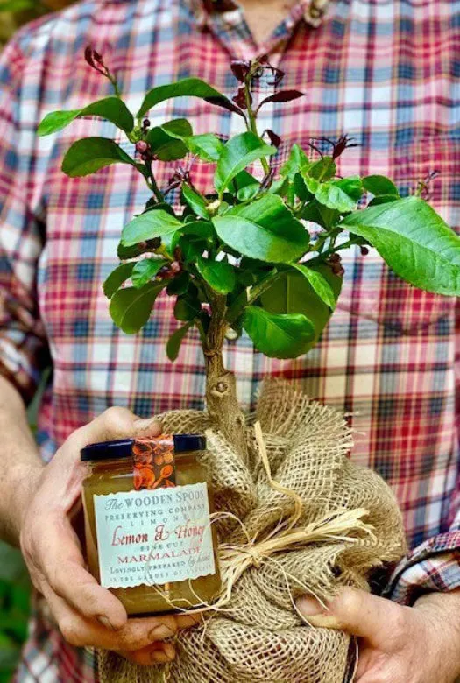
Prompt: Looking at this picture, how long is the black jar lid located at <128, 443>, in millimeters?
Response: 73 mm

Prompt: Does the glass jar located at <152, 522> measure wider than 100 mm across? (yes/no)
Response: no

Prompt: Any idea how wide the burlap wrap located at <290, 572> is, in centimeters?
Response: 18.0 cm

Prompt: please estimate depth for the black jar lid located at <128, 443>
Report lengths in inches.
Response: 27.7 in

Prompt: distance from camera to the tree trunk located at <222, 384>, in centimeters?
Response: 75.9 cm

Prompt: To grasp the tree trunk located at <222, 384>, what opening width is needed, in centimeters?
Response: 1.9 cm

